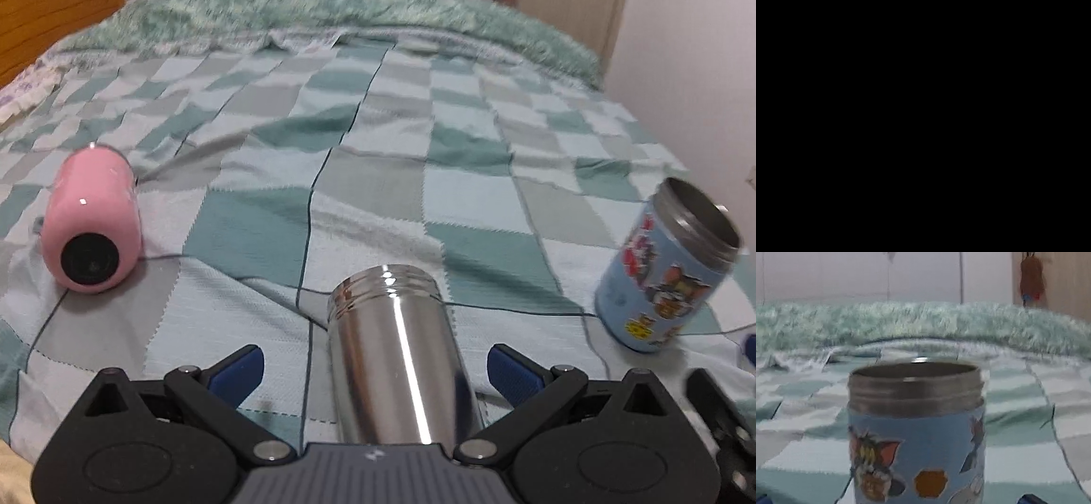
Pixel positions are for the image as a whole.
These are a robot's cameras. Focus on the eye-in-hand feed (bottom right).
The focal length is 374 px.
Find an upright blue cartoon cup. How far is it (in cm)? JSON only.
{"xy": [918, 468], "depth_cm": 18.2}
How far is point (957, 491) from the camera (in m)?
0.190
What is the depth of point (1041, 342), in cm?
92.1
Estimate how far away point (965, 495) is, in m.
0.195
